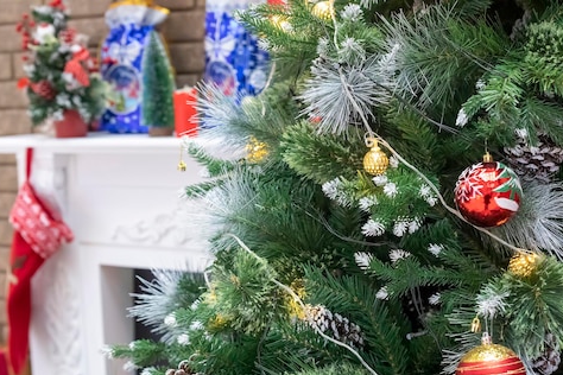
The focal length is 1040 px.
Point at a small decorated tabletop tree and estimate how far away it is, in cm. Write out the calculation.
Pixel: (158, 88)
Edges: (155, 31), (160, 134)
Span in the image = sqrt((160 - 155)^2 + (134 - 31)^2) = 103 px
Physical span ≈ 20.5 cm
Depth = focal length * physical span / span in the image = 1040 * 20.5 / 103 = 207.0 cm
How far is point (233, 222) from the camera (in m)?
1.346
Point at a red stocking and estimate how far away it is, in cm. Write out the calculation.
Pixel: (29, 262)
Edges: (14, 372), (31, 151)
Span in the image = sqrt((31 - 14)^2 + (372 - 151)^2) = 222 px
Physical span ≈ 48.7 cm
Depth = focal length * physical span / span in the image = 1040 * 48.7 / 222 = 228.1 cm
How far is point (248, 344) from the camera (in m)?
1.353
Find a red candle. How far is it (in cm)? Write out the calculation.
Pixel: (185, 112)
Edges: (184, 135), (185, 88)
Span in the image = sqrt((185 - 184)^2 + (135 - 88)^2) = 47 px
Physical span ≈ 8.5 cm
Depth = focal length * physical span / span in the image = 1040 * 8.5 / 47 = 188.1 cm
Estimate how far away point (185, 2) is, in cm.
226.8
